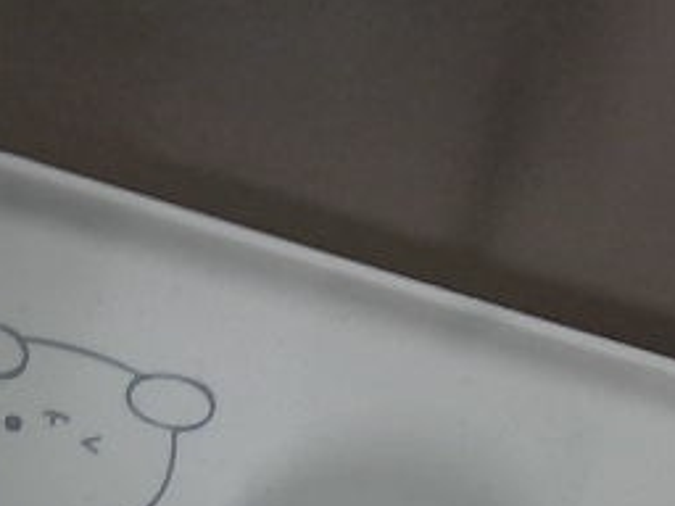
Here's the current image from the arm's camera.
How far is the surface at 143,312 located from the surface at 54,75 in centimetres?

5.3

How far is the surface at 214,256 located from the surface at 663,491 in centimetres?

11.7

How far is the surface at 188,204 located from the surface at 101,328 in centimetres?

3.2

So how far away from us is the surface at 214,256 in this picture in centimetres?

25.8

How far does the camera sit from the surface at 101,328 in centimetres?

25.7

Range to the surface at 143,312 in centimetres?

25.8

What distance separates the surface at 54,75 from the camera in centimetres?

25.0

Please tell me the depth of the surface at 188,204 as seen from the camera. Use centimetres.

25.9

